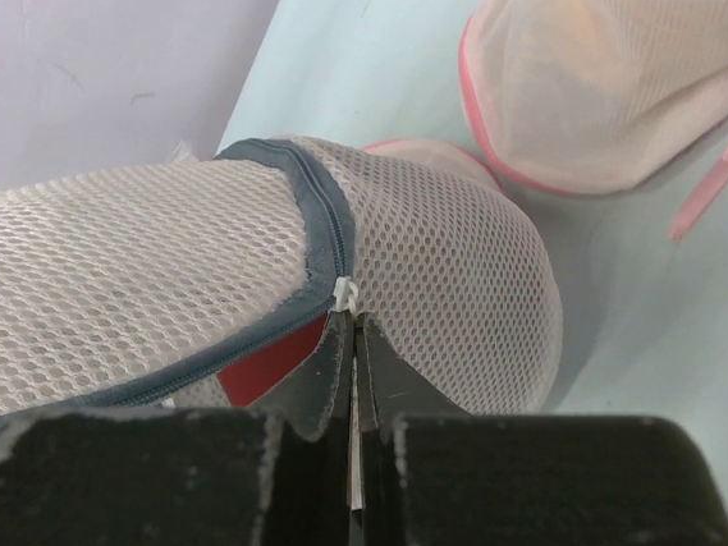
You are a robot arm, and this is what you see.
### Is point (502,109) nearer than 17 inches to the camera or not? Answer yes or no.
yes

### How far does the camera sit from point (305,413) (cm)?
Somewhere near 7.6 centimeters.

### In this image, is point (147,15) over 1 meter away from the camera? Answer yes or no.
no

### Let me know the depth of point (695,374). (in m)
It's roughly 0.230 meters from the lens.

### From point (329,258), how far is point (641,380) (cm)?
About 18.6 centimeters, straight-line.

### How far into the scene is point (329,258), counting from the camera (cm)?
Close to 14.8 centimeters.

